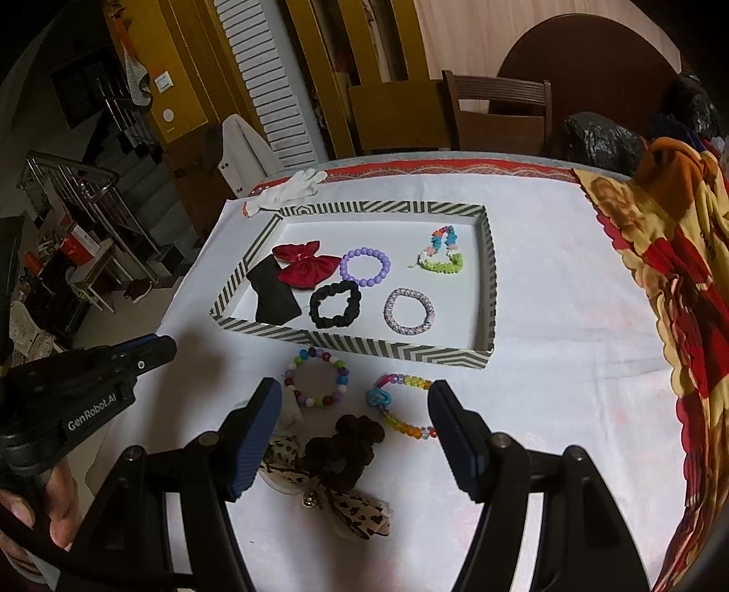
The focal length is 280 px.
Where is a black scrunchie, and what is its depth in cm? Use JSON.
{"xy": [345, 319], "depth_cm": 29.8}
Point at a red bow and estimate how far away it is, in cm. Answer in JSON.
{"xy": [307, 270], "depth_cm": 34.9}
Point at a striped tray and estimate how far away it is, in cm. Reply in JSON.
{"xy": [451, 356], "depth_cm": 23.7}
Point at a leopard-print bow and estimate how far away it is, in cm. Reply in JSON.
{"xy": [358, 514], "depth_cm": 16.5}
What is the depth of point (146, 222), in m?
1.872
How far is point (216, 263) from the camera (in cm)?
45.7
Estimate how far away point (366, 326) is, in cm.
30.2
